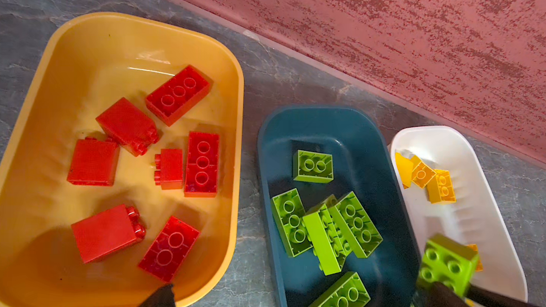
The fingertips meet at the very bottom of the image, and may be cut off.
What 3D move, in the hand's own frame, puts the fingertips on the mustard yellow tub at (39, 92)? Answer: Move the gripper 20.5 centimeters to the left, 3.7 centimeters up and 14.2 centimeters forward.
